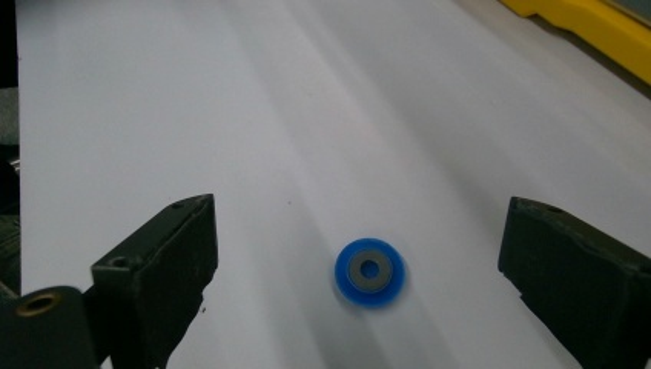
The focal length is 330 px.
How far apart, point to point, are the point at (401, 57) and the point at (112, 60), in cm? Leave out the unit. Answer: 20.2
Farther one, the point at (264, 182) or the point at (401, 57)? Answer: point at (401, 57)
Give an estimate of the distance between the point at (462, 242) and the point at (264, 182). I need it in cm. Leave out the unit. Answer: 10.0
